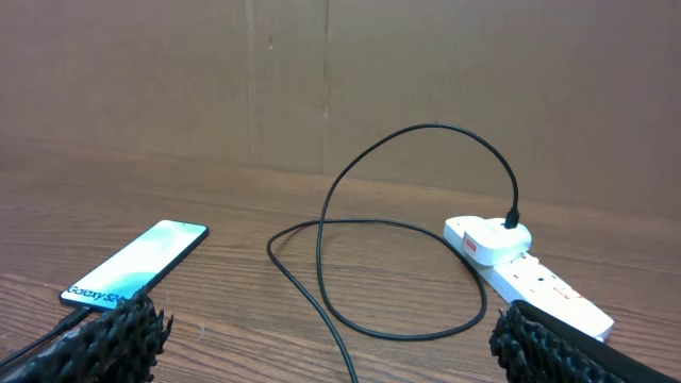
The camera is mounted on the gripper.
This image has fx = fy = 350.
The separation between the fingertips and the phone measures 36.7 centimetres.
